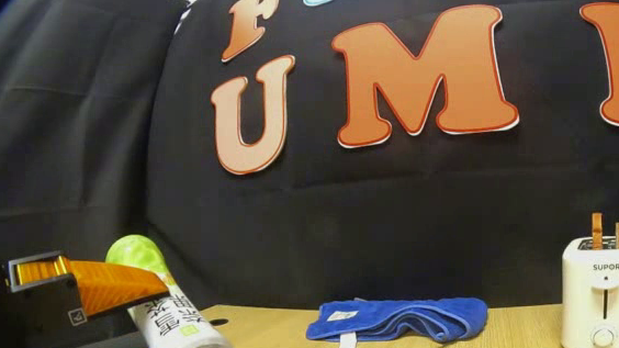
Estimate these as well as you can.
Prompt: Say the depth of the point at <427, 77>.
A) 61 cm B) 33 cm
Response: A)

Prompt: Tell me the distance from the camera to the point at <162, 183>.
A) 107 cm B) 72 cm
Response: A)

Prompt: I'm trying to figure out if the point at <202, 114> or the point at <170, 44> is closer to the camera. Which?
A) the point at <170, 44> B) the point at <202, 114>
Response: B)

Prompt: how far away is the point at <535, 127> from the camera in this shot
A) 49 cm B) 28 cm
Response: A)

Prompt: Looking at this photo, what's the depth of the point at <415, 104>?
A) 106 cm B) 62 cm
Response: B)

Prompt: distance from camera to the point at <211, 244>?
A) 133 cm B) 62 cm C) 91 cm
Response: C)

